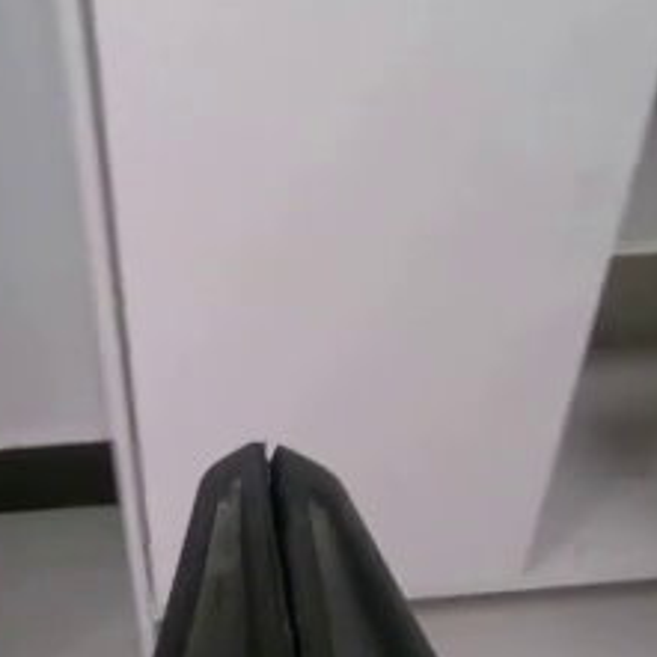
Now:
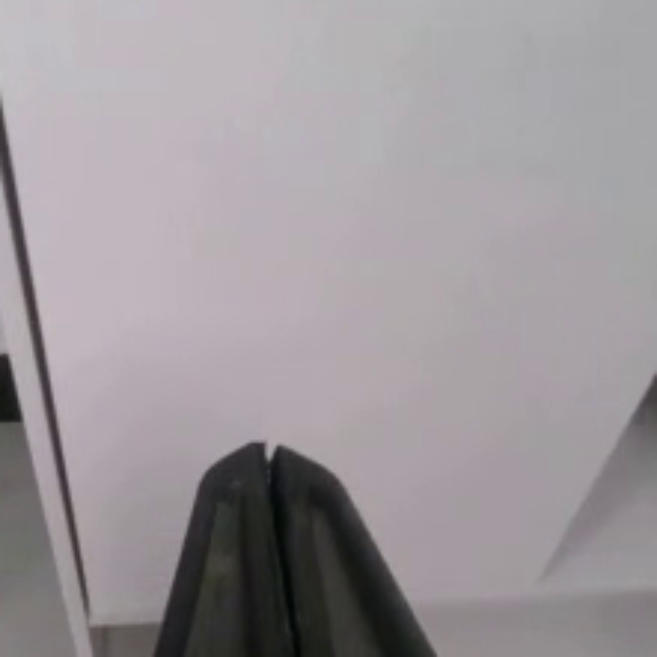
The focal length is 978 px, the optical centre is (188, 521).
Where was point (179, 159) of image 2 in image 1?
[218, 197]
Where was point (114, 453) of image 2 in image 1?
[174, 445]
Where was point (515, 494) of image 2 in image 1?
[491, 481]
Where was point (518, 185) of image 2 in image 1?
[451, 209]
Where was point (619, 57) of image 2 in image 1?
[503, 114]
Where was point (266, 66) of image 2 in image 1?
[273, 129]
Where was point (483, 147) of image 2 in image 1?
[422, 180]
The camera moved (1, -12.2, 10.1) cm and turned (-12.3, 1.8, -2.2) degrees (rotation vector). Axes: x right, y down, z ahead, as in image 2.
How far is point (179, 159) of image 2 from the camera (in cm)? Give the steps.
Same point in image 1: (218, 197)
Lens distortion: small
Without the rotation = (218, 197) rotated by (12.3, -1.8, 2.2) degrees = (207, -57)
Disparity in y = -57 - 159 = -216 px
Pixels from centre = -57 - 521 = -578 px
Depth = (focal length * move down - pixels from centre * move ahead) / disparity = (978 * (-12.2) - (-578) * 10.1) / (-216) = (-11931.6 - (-5837.8)) / (-216) = -6093.8 / (-216) = 28.2 cm
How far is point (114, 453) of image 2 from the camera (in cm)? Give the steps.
Same point in image 1: (174, 445)
Lens distortion: small
Without the rotation = (174, 445) rotated by (12.3, -1.8, 2.2) degrees = (149, 226)
Disparity in y = 226 - 453 = -227 px
Pixels from centre = 226 - 521 = -295 px
Depth = (focal length * move down - pixels from centre * move ahead) / disparity = (978 * (-12.2) - (-295) * 10.1) / (-227) = (-11931.6 - (-2979.5)) / (-227) = -8952.1 / (-227) = 39.4 cm
